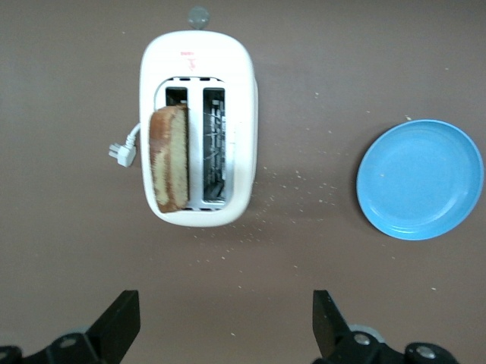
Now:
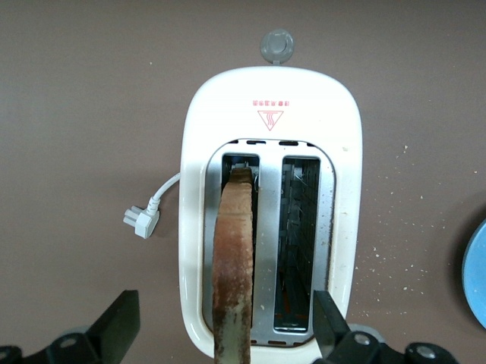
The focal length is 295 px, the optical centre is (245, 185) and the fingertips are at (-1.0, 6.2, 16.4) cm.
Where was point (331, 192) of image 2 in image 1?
[232, 110]
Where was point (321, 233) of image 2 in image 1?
[228, 137]
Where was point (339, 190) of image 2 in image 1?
[237, 108]
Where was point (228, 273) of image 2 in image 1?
[155, 136]
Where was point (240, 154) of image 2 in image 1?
[176, 88]
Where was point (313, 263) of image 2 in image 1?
[225, 157]
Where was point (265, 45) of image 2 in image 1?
[190, 16]
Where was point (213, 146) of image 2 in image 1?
[158, 82]
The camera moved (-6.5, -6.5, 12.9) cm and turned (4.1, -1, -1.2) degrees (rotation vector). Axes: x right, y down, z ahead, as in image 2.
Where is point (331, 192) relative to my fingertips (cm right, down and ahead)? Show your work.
Match in image 1: (232, 110)
Lens distortion: small
With the camera's turn undone = (232, 110) rotated by (-4.1, 1, 1.2) degrees = (239, 132)
Disparity in x = 239 - 331 = -92 px
Pixels from centre = 239 - 245 = -6 px
Depth = (focal length * move right - pixels from centre * move ahead) / disparity = (295 * (-6.5) - (-6) * 12.9) / (-92) = (-1917.5 - (-77.4)) / (-92) = -1840.1 / (-92) = 20.0 cm
Right of the camera = (x - centre x) * depth / focal length = (331 - 245) * 20.0 / 295 = 5.8 cm
Down from the camera = (y - centre y) * depth / focal length = (192 - 185) * 20.0 / 295 = 0.5 cm
Offset = (right, down, depth) - fingertips = (5.8, 0.5, 20.0) - (-1.0, 6.2, 16.4) = (6.8, -5.7, 3.6) cm
Is that point where the fingertips would close? no
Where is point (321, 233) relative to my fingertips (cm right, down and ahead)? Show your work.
Match in image 1: (228, 137)
Lens distortion: small
With the camera's turn undone = (228, 137) rotated by (-4.1, 1, 1.2) degrees = (234, 158)
Disparity in x = 234 - 321 = -87 px
Pixels from centre = 234 - 245 = -11 px
Depth = (focal length * move right - pixels from centre * move ahead) / disparity = (295 * (-6.5) - (-11) * 12.9) / (-87) = (-1917.5 - (-141.9)) / (-87) = -1775.6 / (-87) = 20.4 cm
Right of the camera = (x - centre x) * depth / focal length = (321 - 245) * 20.4 / 295 = 5.3 cm
Down from the camera = (y - centre y) * depth / focal length = (233 - 185) * 20.4 / 295 = 3.3 cm
Offset = (right, down, depth) - fingertips = (5.3, 3.3, 20.4) - (-1.0, 6.2, 16.4) = (6.3, -2.9, 4.0) cm
Is that point where the fingertips would close? no
